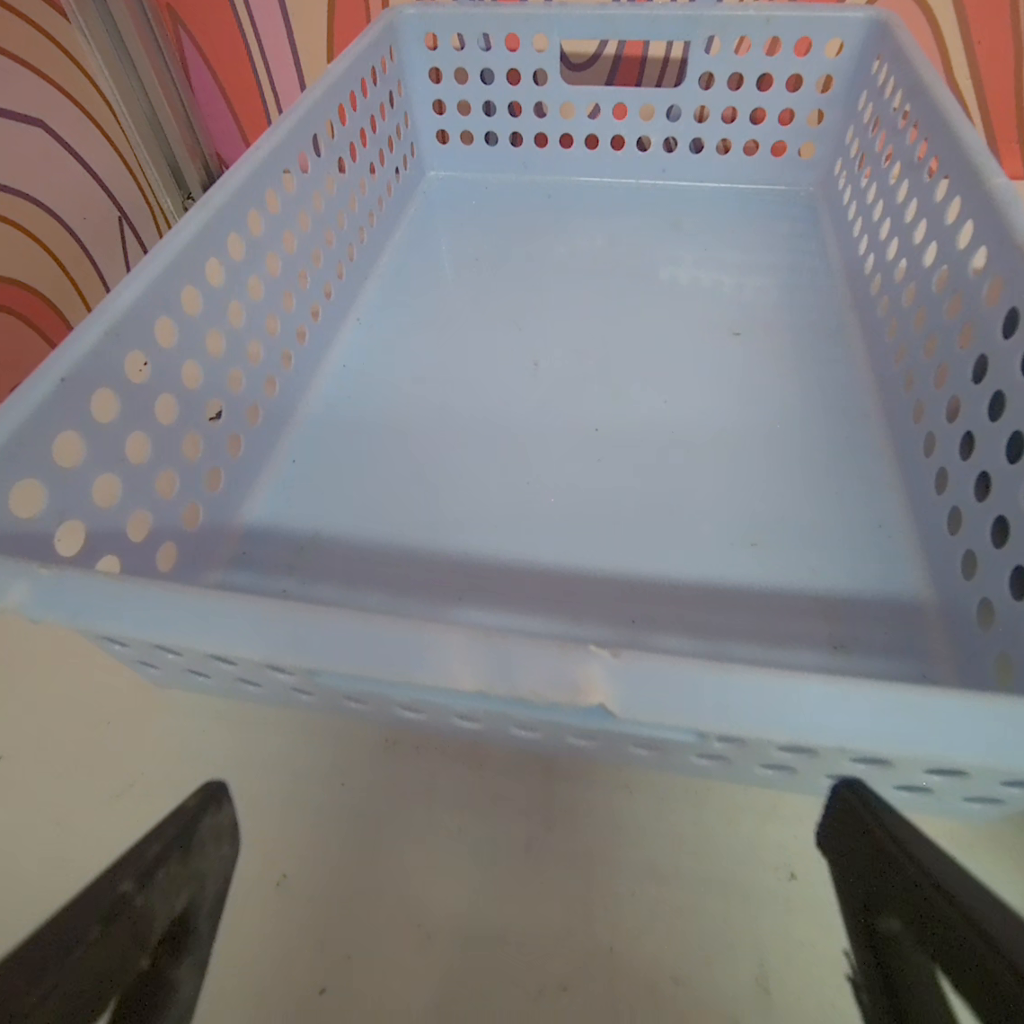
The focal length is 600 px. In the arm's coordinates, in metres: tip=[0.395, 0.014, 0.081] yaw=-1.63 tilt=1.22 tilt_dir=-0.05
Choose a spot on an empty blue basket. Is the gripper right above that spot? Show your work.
Empty blue basket: pixel (595, 683)
Going straight down, the gripper lands at: (535, 906)
Offset right in the image ≈ 0.010 m
Offset up in the image ≈ 0.015 m
Image right, in the arm's axes = (cos(yaw), sin(yaw)) = (cos(-1.63), sin(-1.63)) = (-0.059, -0.998)
Image up, in the arm's axes = (-sin(yaw), cos(yaw)) = (0.998, -0.059)
Move = offset right × image right + offset up × image up = 0.010 × (-0.059, -0.998) + 0.015 × (0.998, -0.059) = (0.014, -0.011) m
Target = tip + move = (0.395, 0.014) + (0.014, -0.011) = (0.409, 0.003) m
Distance to move = √(0.014² + (-0.011)²) = 0.018 m
Lined up (within 0.02 m)? 0.018 < 0.02, so yes
